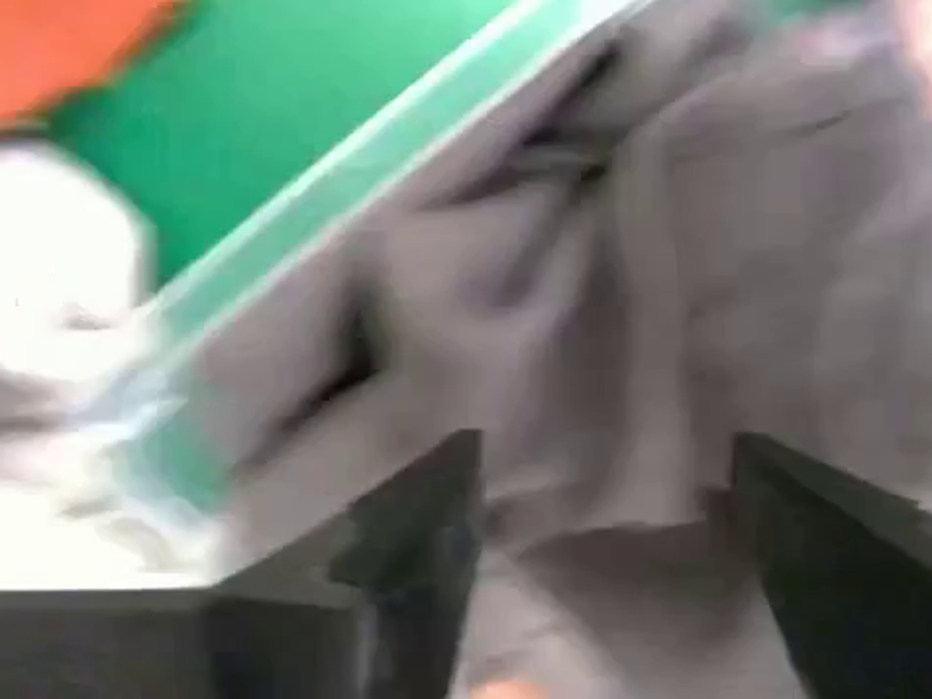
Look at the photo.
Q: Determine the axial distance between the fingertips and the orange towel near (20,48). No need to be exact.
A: 14 cm
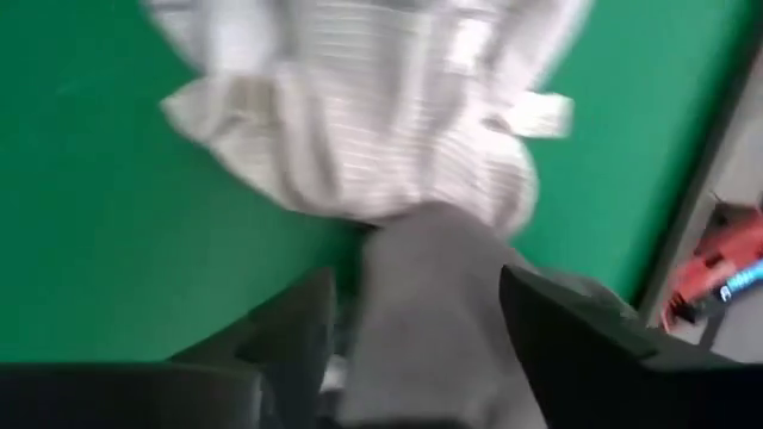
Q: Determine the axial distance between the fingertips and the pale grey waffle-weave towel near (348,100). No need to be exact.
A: 16 cm
